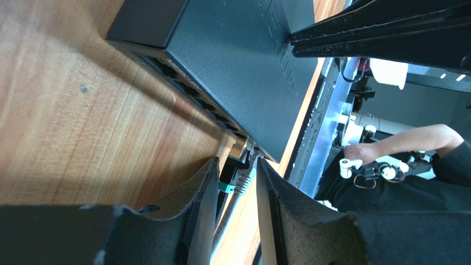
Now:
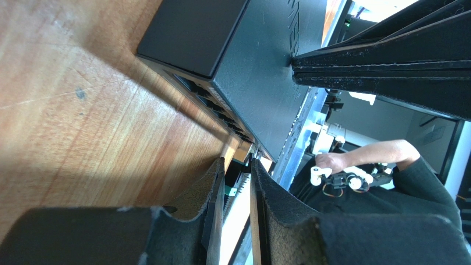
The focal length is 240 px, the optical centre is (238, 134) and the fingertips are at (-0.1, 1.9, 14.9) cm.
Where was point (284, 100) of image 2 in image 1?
[276, 83]
